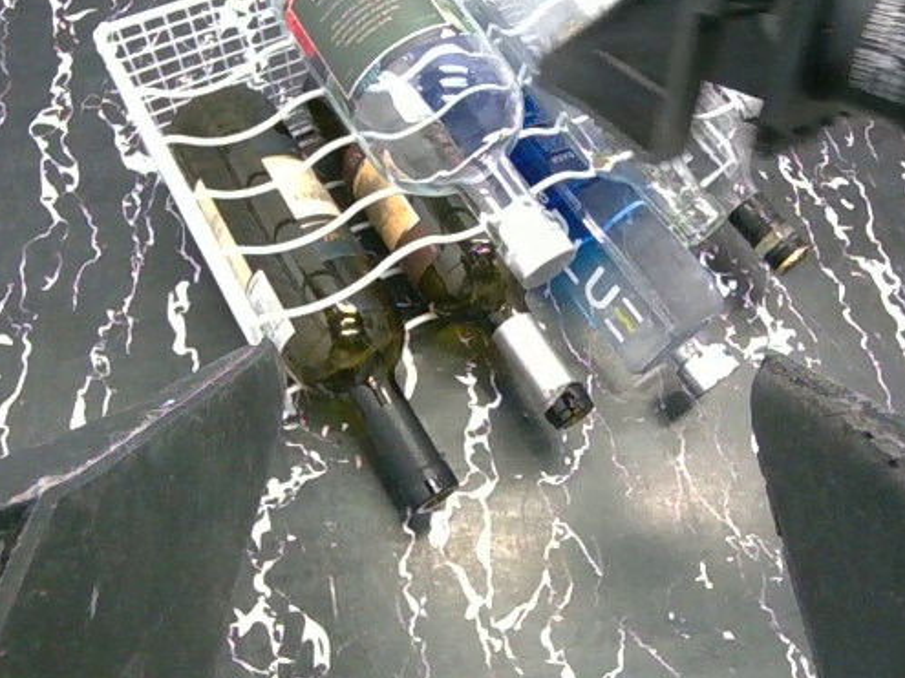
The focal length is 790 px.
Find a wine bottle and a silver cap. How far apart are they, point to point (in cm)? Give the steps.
Wine bottle: at (342, 348), depth ≈ 44.2 cm
Silver cap: at (553, 391), depth ≈ 46.0 cm
Offset across the image ≈ 12.1 cm
Depth offset = 46.0 - 44.2 = 1.8 cm
Straight-line distance = √(offset across the image² + depth offset²) = √(12.1² + 1.8²) = 12.2 cm
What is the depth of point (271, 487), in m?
0.467
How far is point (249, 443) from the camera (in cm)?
13.2
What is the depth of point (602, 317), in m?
0.508
